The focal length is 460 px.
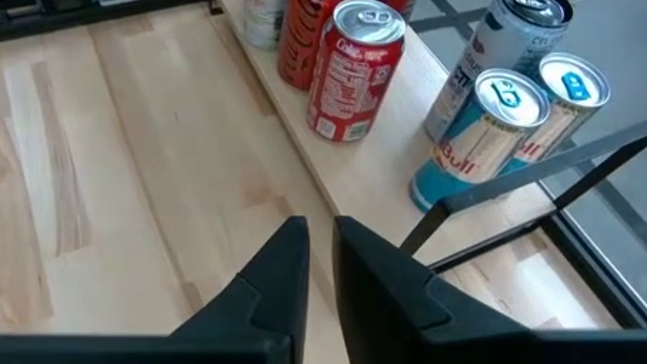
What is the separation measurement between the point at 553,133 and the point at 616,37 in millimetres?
2203

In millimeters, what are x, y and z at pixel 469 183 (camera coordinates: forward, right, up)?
(366, 110, -1)

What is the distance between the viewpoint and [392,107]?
0.48 metres

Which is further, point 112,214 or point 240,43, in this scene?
point 240,43

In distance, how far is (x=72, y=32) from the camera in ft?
1.69

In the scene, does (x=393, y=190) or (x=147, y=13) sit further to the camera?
(x=147, y=13)

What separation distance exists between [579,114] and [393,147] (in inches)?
6.37

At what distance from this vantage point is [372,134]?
45.8 cm

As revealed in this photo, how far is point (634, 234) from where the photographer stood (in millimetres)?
1568

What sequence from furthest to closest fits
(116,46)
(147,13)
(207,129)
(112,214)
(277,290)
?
(147,13) > (116,46) > (207,129) > (112,214) > (277,290)

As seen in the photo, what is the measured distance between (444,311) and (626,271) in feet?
5.55

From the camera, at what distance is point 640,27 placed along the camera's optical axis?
2.21 m

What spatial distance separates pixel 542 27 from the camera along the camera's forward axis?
0.34 metres

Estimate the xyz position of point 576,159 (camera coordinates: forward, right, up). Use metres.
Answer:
(0.302, 0.156, 0.015)

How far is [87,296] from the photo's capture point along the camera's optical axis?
0.37 meters

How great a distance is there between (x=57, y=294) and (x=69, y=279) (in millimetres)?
15

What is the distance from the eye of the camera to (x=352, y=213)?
408 millimetres

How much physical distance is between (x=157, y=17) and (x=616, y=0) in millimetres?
2474

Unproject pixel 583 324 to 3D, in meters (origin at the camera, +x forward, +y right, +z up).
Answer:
(0.443, 0.232, -0.128)

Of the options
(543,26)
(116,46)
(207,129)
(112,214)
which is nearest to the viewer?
(543,26)

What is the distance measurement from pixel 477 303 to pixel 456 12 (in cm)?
219.3

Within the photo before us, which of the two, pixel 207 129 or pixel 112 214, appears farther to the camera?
pixel 207 129

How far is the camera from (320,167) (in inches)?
16.81
